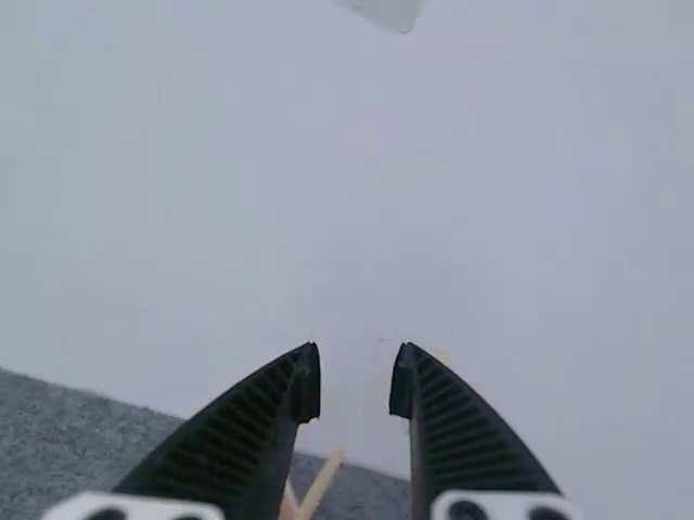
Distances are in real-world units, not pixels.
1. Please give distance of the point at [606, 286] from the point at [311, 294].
0.220 m
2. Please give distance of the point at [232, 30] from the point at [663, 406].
0.442 m
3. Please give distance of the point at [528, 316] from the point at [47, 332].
0.376 m
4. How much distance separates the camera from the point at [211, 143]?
0.323 m
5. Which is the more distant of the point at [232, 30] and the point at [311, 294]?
the point at [311, 294]
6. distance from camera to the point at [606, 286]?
0.365 m
